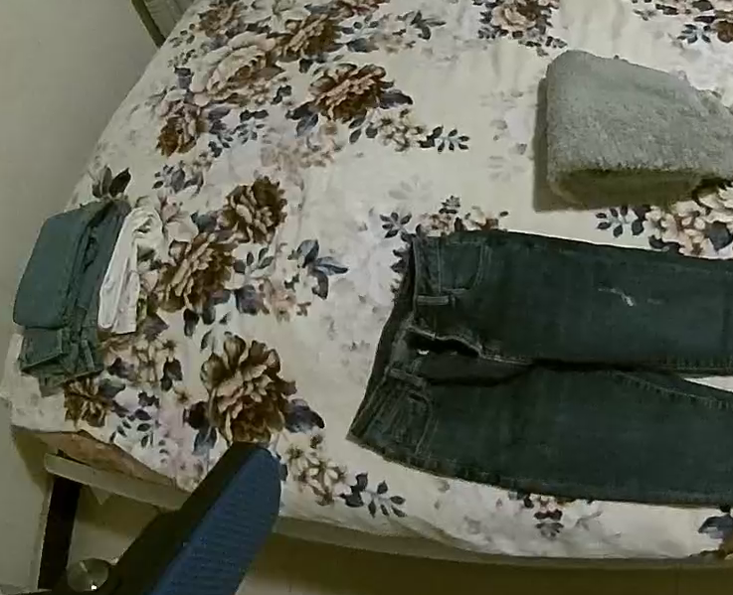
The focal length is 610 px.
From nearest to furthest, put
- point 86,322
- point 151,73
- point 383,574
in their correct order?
point 86,322, point 383,574, point 151,73

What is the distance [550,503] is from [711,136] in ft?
1.559

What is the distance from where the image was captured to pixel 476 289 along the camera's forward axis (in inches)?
26.41

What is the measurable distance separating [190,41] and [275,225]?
0.572 meters

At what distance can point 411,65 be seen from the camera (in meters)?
0.906

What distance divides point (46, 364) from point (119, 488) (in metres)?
0.232

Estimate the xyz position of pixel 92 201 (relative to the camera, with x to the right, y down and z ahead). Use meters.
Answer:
(-0.445, -0.141, 0.895)

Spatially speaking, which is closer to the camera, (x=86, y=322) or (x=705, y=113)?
(x=705, y=113)

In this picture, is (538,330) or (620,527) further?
(538,330)

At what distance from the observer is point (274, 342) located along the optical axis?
74.3cm

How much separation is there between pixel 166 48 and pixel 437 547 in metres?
1.051

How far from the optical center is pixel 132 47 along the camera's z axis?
1345 mm

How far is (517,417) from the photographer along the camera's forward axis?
2.020ft

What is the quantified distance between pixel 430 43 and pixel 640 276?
536 mm

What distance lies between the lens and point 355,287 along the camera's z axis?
73.8cm

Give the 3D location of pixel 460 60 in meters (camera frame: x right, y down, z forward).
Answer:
(0.134, -0.367, 0.885)

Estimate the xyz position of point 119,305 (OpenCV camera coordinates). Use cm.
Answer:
(-35.5, 1.5, 81.9)

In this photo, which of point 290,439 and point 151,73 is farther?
point 151,73

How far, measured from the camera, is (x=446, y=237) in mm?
719

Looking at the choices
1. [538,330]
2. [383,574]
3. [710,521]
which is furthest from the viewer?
[383,574]

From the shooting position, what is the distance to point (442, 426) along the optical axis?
0.638m

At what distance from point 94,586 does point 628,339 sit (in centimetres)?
60.3

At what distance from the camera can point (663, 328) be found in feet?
1.931
